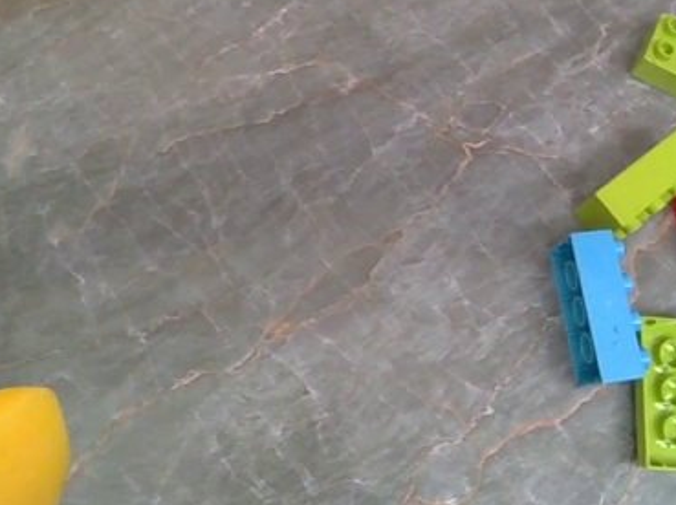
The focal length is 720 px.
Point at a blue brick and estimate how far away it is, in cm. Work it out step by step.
Position in the image: (601, 328)
Edges: (583, 233), (615, 382)
Size in the image = sqrt((615 - 583)^2 + (382 - 233)^2) = 152 px
Real size ≈ 6.3 cm
Depth = focal length * real size / size in the image = 720 * 6.3 / 152 = 29.8 cm
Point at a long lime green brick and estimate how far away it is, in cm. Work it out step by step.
Position in the image: (675, 163)
Edges: (631, 165), (664, 205)
Size in the image = sqrt((664 - 631)^2 + (205 - 165)^2) = 52 px
Real size ≈ 2.5 cm
Depth = focal length * real size / size in the image = 720 * 2.5 / 52 = 34.6 cm
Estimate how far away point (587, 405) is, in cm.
31.8
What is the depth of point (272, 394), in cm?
30.4
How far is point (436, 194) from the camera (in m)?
0.345
